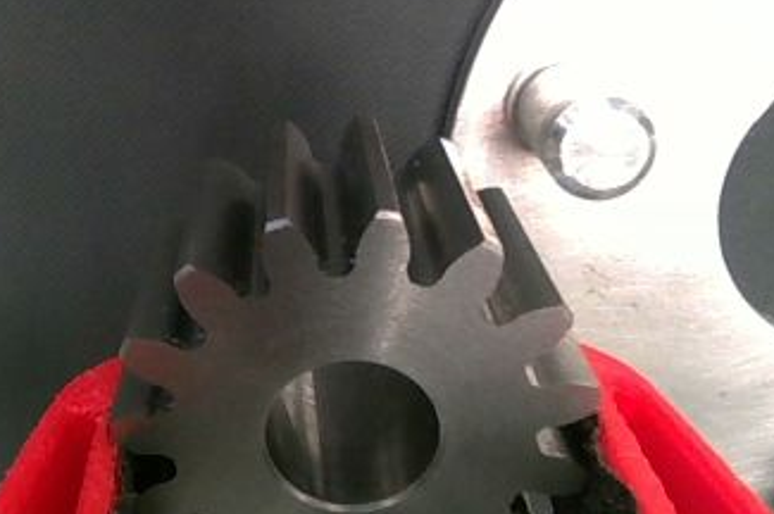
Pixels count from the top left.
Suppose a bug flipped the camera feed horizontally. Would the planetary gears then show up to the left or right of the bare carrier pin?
right
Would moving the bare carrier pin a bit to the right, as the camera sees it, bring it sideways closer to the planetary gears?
no
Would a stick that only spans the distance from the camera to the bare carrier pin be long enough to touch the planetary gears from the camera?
yes
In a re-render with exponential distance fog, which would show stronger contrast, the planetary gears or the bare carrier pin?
the planetary gears
